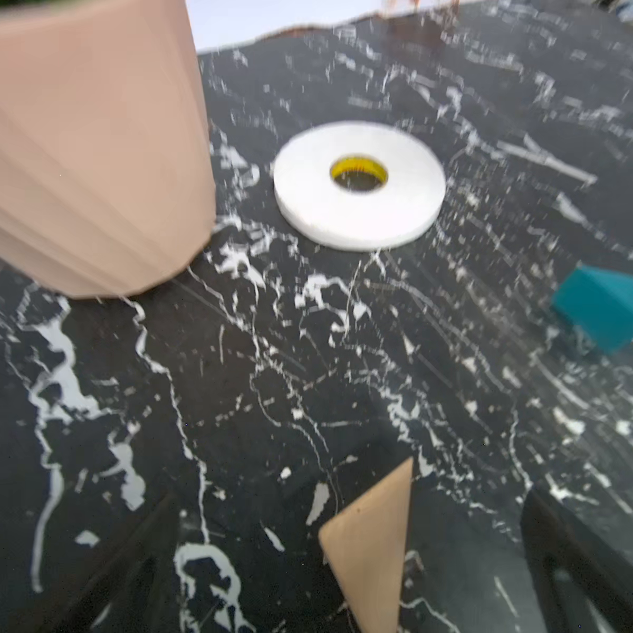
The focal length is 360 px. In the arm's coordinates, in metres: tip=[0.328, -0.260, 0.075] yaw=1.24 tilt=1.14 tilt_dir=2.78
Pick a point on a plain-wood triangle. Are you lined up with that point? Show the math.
Plain-wood triangle: at (364, 533)
Spot straight below the gripper: (347, 525)
Offset right in the picture ≈ 0.005 m
Offset up in the picture ≈ -0.002 m
Picture right, in the arm's axes = (cos(yaw), sin(yaw)) = (cos(1.24), sin(1.24)) = (0.325, 0.946)
Picture up, in the arm's axes = (-sin(yaw), cos(yaw)) = (-0.946, 0.325)
Move = offset right * picture right + offset up * picture up = 0.005 * (0.325, 0.946) + (-0.002) * (-0.946, 0.325) = (0.004, 0.004) m
Goal = tip + move = (0.328, -0.260) + (0.004, 0.004) = (0.332, -0.256) m
Distance to move = sqrt(0.004^2 + 0.004^2) = 0.006 m
Lined up (within 0.02 m)? 0.006 < 0.02, so yes
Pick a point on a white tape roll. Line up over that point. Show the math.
White tape roll: at (350, 220)
Spot straight below the gripper: (347, 525)
Offset right in the picture ≈ 0.001 m
Offset up in the picture ≈ 0.157 m
Picture right, in the arm's axes = (cos(yaw), sin(yaw)) = (cos(1.24), sin(1.24)) = (0.325, 0.946)
Picture up, in the arm's axes = (-sin(yaw), cos(yaw)) = (-0.946, 0.325)
Move = offset right * picture right + offset up * picture up = 0.001 * (0.325, 0.946) + 0.157 * (-0.946, 0.325) = (-0.148, 0.052) m
Goal = tip + move = (0.328, -0.260) + (-0.148, 0.052) = (0.180, -0.208) m
Distance to move = sqrt((-0.148)^2 + 0.052^2) = 0.157 m
Lined up to begin with (within 0.02 m)? 0.157 >= 0.02, so no
